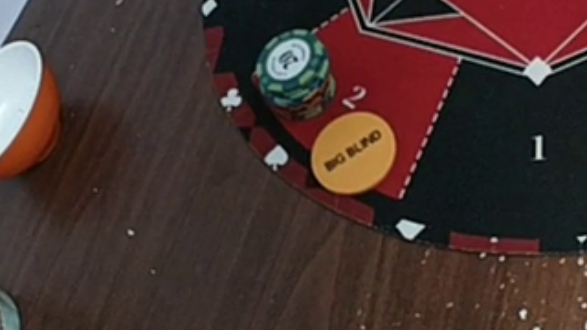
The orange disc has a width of 47 mm.
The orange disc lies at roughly 334 mm from the camera.
